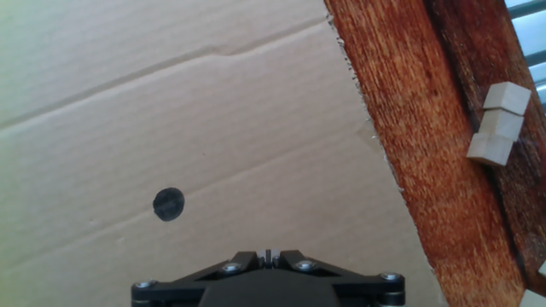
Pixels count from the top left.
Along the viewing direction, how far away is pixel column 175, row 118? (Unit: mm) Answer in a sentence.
The estimated depth of pixel column 175, row 118 from the camera is 266 mm.
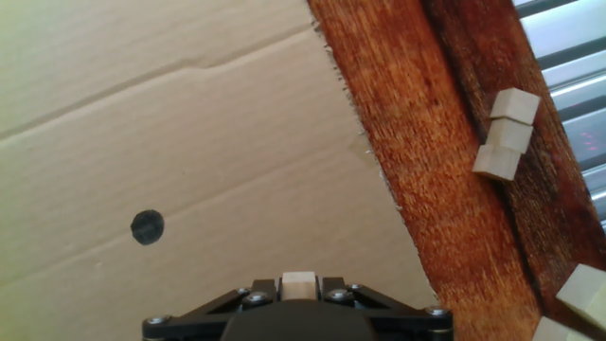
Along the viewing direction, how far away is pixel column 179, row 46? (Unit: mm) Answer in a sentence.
The estimated depth of pixel column 179, row 46 from the camera is 279 mm.
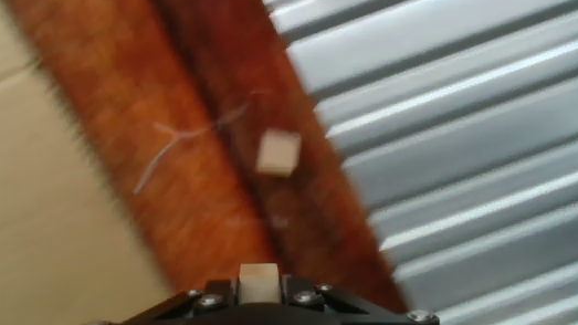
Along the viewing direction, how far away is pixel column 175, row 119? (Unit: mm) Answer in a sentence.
The estimated depth of pixel column 175, row 119 from the camera is 295 mm.
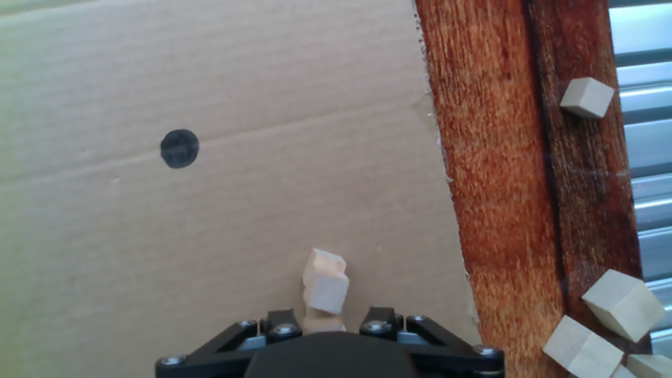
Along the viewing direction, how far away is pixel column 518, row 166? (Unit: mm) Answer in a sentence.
The estimated depth of pixel column 518, row 166 from the camera is 320 mm.
